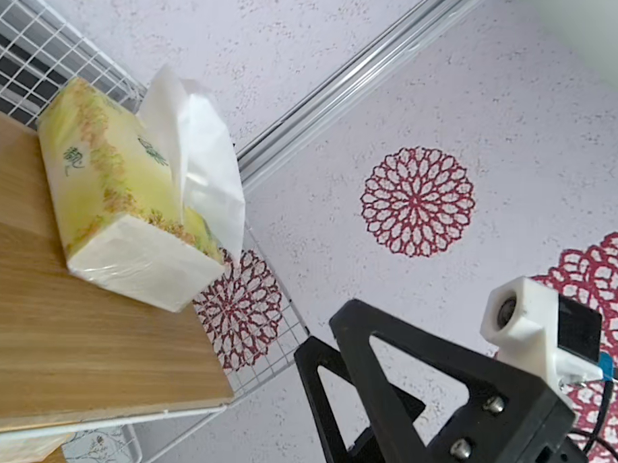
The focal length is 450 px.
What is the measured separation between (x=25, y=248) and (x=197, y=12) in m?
0.38

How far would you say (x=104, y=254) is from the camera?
0.23m

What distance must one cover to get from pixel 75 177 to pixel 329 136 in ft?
1.90

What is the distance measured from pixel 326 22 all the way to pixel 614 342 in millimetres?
549

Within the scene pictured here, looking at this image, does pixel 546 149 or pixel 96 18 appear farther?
pixel 546 149

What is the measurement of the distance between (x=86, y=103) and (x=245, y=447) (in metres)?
0.64

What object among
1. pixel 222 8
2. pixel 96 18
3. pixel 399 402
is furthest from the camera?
pixel 222 8

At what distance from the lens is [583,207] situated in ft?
2.13

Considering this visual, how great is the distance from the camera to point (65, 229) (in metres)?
0.23

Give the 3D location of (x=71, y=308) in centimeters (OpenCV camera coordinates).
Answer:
(-11.8, 3.6, 21.4)

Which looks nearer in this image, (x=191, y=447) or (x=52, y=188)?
(x=52, y=188)

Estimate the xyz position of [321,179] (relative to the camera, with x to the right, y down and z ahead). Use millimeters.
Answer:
(16, -81, 777)

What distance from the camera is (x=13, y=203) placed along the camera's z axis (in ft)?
0.71

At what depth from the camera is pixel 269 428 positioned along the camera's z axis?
744 millimetres

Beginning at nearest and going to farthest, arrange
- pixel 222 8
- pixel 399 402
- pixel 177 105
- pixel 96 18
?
pixel 399 402 < pixel 177 105 < pixel 96 18 < pixel 222 8

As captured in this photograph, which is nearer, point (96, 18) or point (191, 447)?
point (96, 18)

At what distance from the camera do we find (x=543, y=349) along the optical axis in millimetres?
220

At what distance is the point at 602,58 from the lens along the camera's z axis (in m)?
0.63

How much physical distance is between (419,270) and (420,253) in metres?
0.02

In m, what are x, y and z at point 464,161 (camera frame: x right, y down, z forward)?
(0.231, -0.098, 0.711)

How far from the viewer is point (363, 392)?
0.18 m

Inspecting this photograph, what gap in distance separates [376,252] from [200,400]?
492 mm

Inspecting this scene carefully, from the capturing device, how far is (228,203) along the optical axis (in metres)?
0.29
